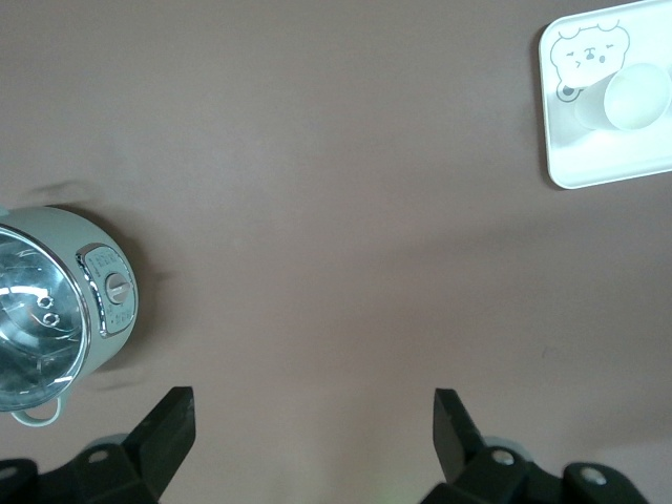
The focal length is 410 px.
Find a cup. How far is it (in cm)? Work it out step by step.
Pixel: (635, 97)
Opposite edges: (612, 75), (638, 129)
Size in pixels = √((638 − 612)² + (129 − 75)²) = 60 px
Real size ≈ 7.0 cm
Depth = focal length × real size ÷ size in pixels = 410 × 7.0 ÷ 60 = 47.8 cm
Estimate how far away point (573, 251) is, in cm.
59.2
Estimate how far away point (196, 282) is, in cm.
60.7
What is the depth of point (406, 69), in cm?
54.3
